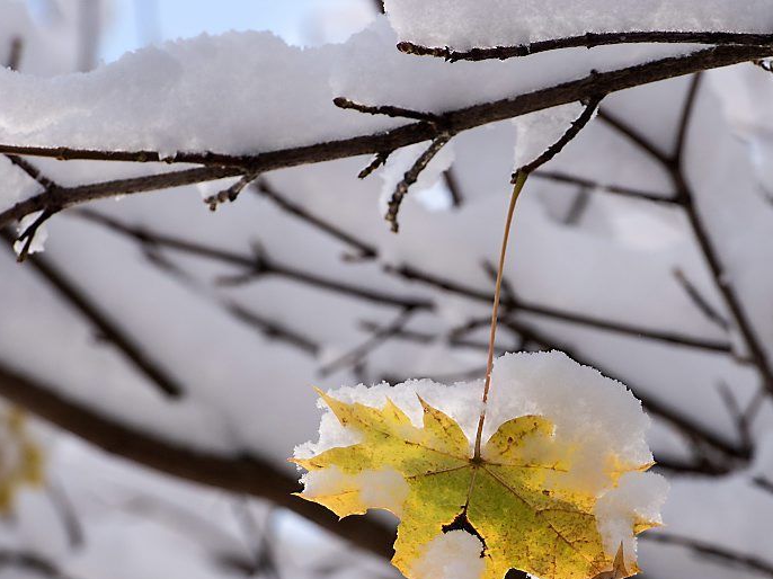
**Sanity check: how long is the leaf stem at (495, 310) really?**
9 cm

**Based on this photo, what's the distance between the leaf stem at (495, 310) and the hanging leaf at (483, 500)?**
6 cm

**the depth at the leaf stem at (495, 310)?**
41 cm

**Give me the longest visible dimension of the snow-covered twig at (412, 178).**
3 cm

